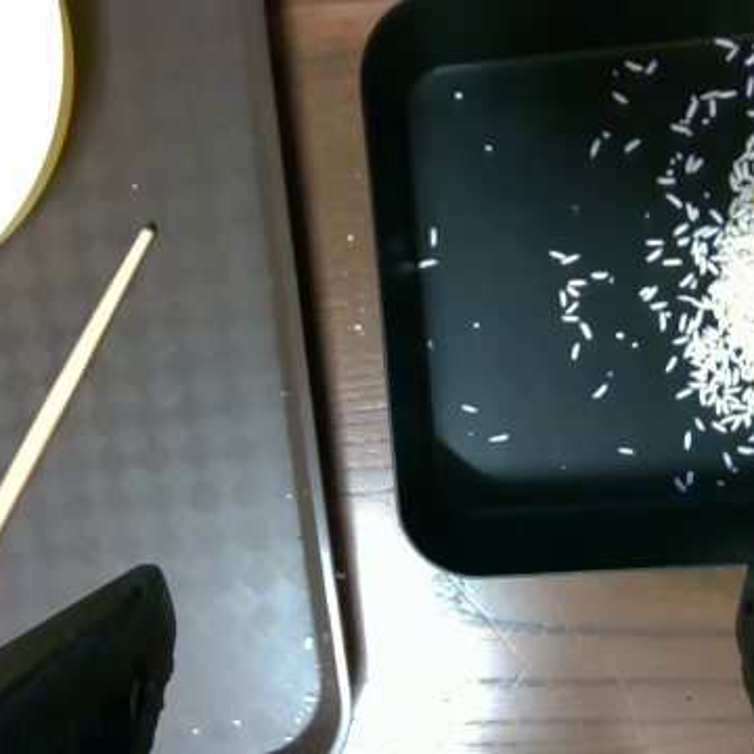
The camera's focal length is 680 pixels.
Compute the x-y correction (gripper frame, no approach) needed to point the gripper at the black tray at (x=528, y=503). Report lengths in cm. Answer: You'd move 3.2 centimeters right and 8.3 centimeters down.
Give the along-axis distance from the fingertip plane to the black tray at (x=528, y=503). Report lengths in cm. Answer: Roughly 14.6 centimeters ahead of the tips.
